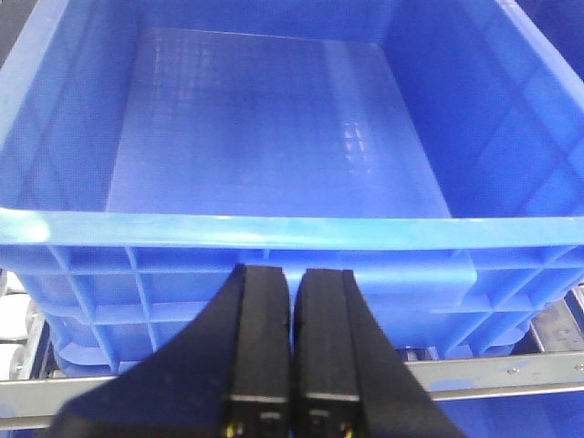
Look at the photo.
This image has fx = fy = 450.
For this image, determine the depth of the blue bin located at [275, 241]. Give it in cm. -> Approximately 18.4 cm.
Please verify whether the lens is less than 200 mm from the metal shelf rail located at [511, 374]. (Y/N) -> N
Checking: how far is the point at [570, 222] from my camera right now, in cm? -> 20.9 cm.
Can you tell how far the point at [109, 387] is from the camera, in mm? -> The depth is 70 mm.
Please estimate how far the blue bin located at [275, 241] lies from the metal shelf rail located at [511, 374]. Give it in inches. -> Around 9.9 in, point to point.
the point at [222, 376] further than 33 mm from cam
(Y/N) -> Y
